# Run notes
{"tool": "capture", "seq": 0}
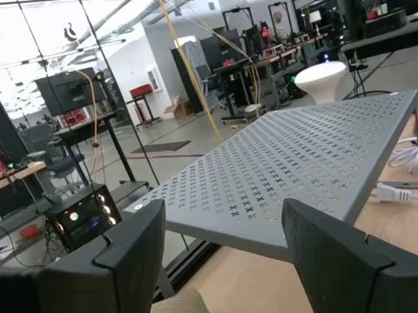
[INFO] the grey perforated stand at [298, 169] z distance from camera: 0.26 m
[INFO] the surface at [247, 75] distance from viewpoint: 4.49 m
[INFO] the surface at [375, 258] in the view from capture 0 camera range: 0.06 m
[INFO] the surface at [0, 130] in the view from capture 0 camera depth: 2.32 m
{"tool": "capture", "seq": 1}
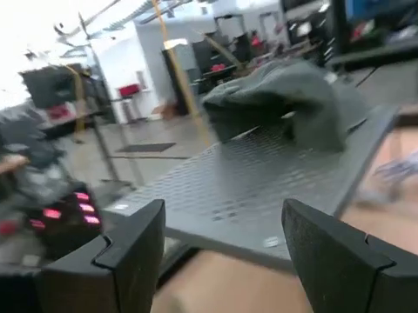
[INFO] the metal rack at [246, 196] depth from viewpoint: 0.24 m
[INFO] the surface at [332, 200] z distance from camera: 0.20 m
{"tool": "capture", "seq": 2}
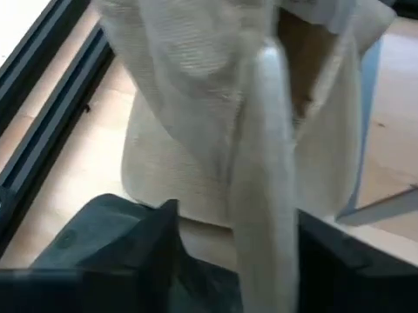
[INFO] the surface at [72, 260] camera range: 0.13 m
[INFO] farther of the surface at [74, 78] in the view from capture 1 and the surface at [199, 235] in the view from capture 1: the surface at [74, 78] in the view from capture 1
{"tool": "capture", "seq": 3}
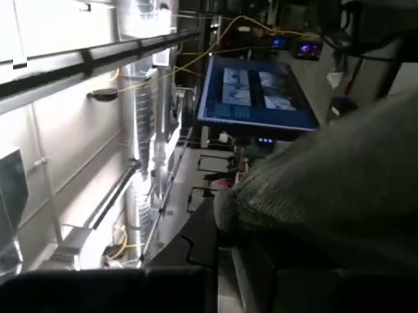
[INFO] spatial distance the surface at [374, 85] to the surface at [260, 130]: 0.36 m
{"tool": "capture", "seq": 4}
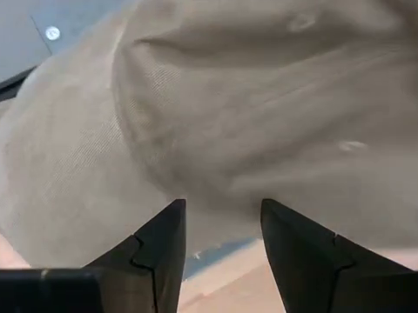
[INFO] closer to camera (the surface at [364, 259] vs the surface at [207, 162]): the surface at [364, 259]
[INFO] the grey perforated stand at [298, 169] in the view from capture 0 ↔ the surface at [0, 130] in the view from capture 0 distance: 2.79 m
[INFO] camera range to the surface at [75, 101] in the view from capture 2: 0.23 m
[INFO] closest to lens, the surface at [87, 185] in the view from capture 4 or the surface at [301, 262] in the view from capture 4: the surface at [301, 262] in the view from capture 4
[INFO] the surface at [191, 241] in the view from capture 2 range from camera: 0.20 m
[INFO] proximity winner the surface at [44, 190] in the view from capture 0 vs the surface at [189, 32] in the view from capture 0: the surface at [44, 190] in the view from capture 0
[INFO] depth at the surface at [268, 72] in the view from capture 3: 1.30 m
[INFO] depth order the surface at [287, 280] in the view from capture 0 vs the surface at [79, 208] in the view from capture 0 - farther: the surface at [79, 208] in the view from capture 0
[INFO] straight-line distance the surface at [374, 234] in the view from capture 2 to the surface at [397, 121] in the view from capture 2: 0.10 m
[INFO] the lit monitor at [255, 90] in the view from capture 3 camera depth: 1.10 m
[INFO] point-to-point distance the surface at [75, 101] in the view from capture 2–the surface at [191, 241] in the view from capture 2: 0.15 m
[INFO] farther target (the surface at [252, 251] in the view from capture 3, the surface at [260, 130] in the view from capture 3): the surface at [260, 130] in the view from capture 3
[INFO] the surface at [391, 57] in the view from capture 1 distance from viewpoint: 1.00 m
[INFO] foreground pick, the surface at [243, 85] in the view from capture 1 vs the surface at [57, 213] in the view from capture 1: the surface at [243, 85] in the view from capture 1
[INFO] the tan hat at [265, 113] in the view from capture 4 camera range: 0.12 m
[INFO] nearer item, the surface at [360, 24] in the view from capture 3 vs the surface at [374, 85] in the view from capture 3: the surface at [360, 24] in the view from capture 3
